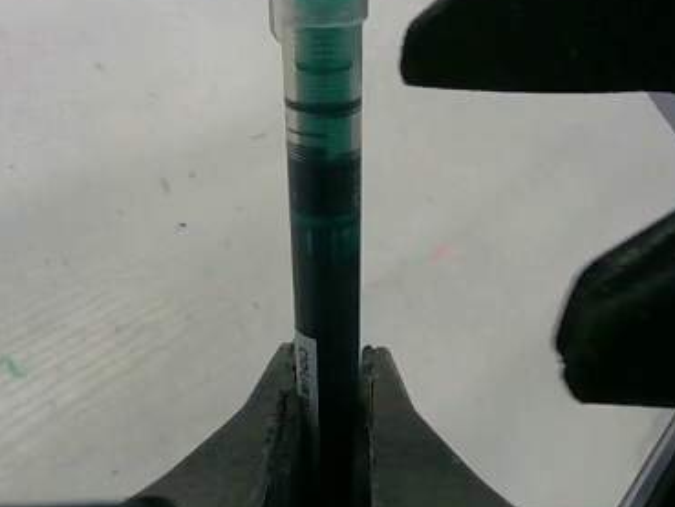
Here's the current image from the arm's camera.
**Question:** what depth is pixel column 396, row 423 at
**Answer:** About 4.0 inches.

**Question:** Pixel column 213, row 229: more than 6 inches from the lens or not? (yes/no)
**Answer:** Yes.

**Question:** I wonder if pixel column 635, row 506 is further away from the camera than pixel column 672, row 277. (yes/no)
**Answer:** Yes.

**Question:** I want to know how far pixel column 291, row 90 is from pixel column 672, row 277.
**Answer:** About 1.9 inches.

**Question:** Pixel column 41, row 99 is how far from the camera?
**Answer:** About 12.4 inches.

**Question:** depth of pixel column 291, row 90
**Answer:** About 3.5 inches.

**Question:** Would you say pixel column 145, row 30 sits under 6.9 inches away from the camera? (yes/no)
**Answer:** No.

